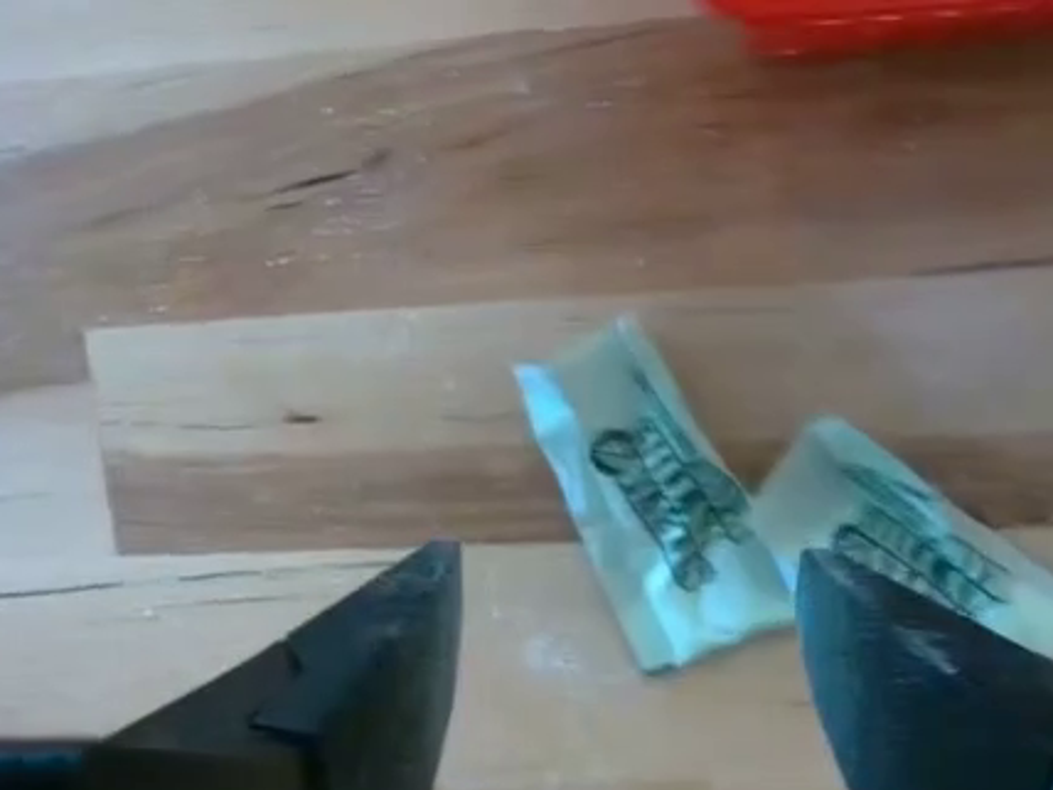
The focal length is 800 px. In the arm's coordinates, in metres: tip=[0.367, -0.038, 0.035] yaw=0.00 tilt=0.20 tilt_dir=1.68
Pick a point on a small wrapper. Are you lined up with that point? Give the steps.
Small wrapper: pixel (653, 493)
Spot straight below the gripper: (631, 528)
Offset right in the picture ≈ 0.004 m
Offset up in the picture ≈ 0.007 m
Picture right, in the arm's axes = (cos(yaw), sin(yaw)) = (cos(0.00), sin(0.00)) = (1.000, 0.000)
Picture up, in the arm's axes = (-sin(yaw), cos(yaw)) = (0.000, 1.000)
Move = offset right * picture right + offset up * picture up = 0.004 * (1.000, 0.000) + 0.007 * (0.000, 1.000) = (0.004, 0.007) m
Target = tip + move = (0.367, -0.038) + (0.004, 0.007) = (0.371, -0.031) m
Length of the move = sqrt(0.004^2 + 0.007^2) = 0.008 m
Lined up (within 0.02 m)? 0.008 < 0.02, so yes
